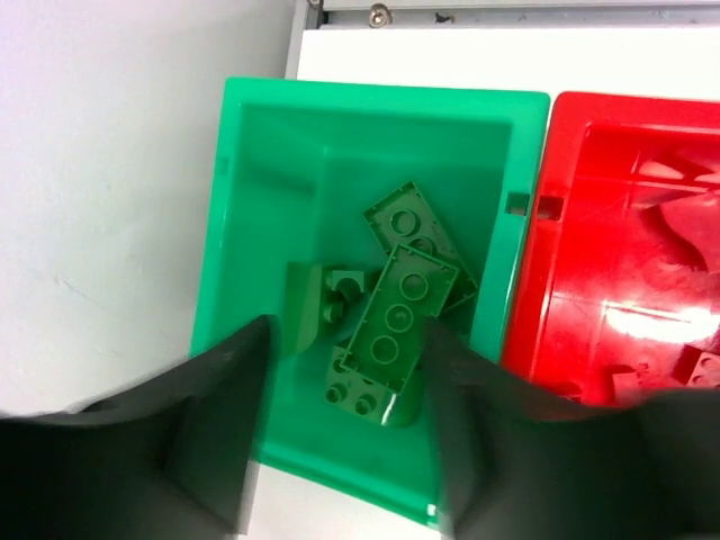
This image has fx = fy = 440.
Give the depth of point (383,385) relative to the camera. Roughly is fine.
203 mm
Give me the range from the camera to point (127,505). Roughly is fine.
62 mm
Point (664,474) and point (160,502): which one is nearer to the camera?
Point (664,474)
